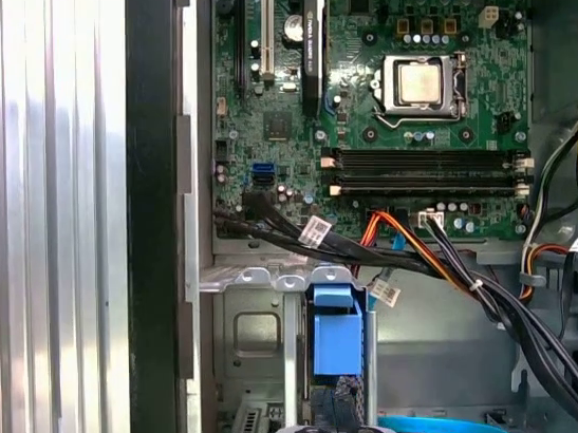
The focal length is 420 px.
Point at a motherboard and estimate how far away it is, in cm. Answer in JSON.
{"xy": [368, 97], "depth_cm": 32.2}
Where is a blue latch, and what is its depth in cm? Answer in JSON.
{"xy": [338, 332], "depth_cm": 18.4}
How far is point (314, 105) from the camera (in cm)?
26.7
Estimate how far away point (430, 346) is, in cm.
34.4
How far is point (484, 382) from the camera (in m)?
0.346
